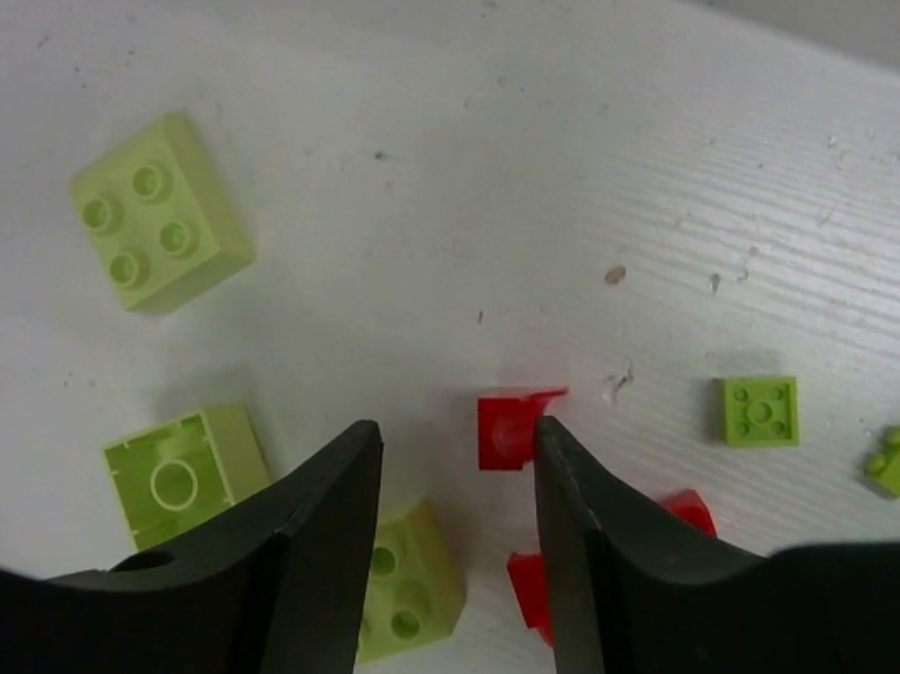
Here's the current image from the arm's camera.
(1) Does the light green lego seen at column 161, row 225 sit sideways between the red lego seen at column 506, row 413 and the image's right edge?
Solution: No.
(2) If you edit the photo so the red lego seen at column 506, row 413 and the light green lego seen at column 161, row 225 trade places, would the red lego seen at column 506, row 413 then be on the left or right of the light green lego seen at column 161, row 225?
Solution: Left.
